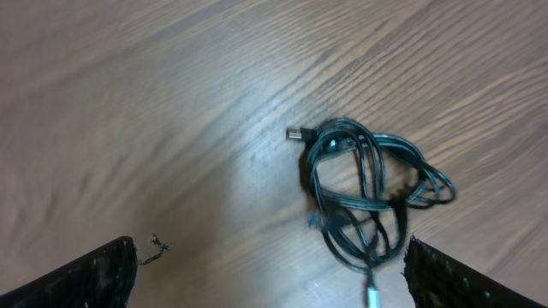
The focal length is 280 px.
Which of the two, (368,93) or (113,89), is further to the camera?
(368,93)

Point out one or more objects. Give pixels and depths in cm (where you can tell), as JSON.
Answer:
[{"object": "black plug", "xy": [297, 134], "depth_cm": 28.3}, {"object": "cables", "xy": [368, 192]}]

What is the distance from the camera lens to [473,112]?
31.3 cm

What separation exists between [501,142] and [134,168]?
39.7cm

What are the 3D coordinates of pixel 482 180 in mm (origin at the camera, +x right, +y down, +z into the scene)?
(235, 29, 312)

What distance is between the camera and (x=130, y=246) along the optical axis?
0.303 feet

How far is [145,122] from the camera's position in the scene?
263 mm

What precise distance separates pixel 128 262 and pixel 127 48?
240mm

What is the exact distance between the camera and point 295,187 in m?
0.282

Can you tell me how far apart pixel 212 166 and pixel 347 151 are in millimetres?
137

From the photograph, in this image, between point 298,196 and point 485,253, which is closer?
point 298,196

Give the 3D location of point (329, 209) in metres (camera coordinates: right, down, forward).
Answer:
(0.055, 0.055, 0.282)

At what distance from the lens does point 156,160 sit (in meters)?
0.264

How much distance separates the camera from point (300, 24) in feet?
0.944

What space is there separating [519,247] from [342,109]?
0.261m

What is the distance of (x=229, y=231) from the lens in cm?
27.1

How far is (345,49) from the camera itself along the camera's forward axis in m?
0.294
